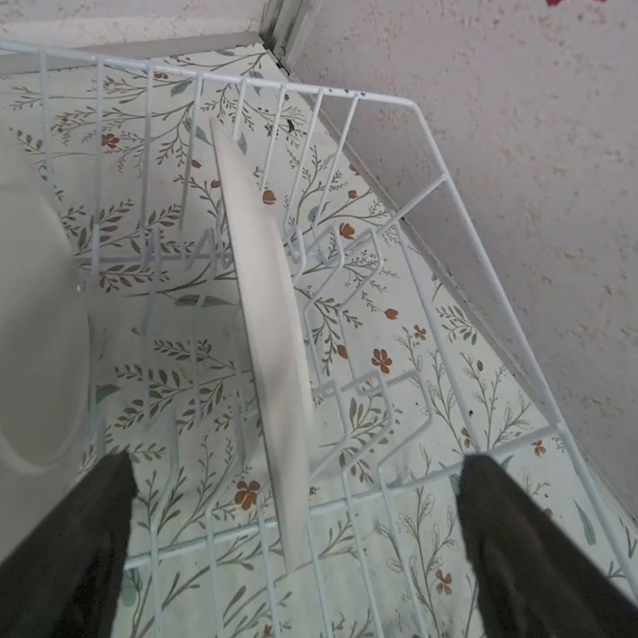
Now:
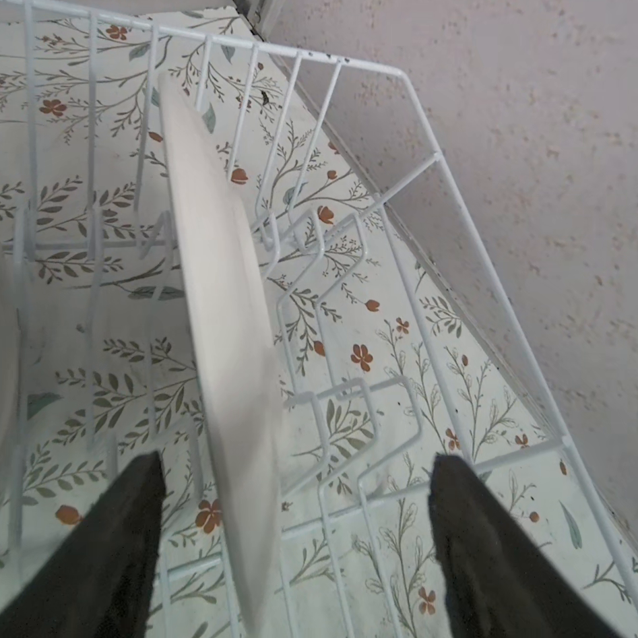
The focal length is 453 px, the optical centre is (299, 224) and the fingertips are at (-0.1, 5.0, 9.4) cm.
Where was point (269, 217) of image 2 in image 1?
[296, 233]
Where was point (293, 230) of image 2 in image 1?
[317, 244]
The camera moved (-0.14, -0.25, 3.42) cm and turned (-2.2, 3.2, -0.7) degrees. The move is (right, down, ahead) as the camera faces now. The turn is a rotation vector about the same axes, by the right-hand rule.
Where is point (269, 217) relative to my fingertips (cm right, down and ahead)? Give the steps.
Same point in image 1: (296, 233)
Lens distortion: small
Without the rotation = (296, 233) rotated by (2.2, -3.2, 0.7) degrees = (271, 215)
Shift in x = 271 - 269 = 2 px, too small to triangulate
Depth ≈ 32.7 cm
Right of the camera = (x - centre x) · depth / focal length = (269 - 299) · 32.7 / 453 = -2.2 cm
Down from the camera = (y - centre y) · depth / focal length = (217 - 224) · 32.7 / 453 = -0.5 cm
Offset = (right, down, depth) - fingertips = (-2.2, -0.5, 32.7) - (-0.1, 5.0, 9.4) = (-2.1, -5.5, 23.3) cm
Would the fingertips close on that exact spot? no
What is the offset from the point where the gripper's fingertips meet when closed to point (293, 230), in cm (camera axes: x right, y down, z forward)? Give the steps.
Same point in image 1: (317, 244)
Lens distortion: small
Without the rotation = (317, 244) rotated by (2.2, -3.2, 0.7) degrees = (292, 227)
Shift in y = 227 - 230 = -3 px, too small to triangulate
Depth ≈ 32.6 cm
Right of the camera = (x - centre x) · depth / focal length = (293 - 299) · 32.6 / 453 = -0.4 cm
Down from the camera = (y - centre y) · depth / focal length = (230 - 224) · 32.6 / 453 = 0.4 cm
Offset = (right, down, depth) - fingertips = (-0.4, 0.4, 32.6) - (-0.1, 5.0, 9.4) = (-0.3, -4.6, 23.2) cm
Would the fingertips close on that exact spot? no
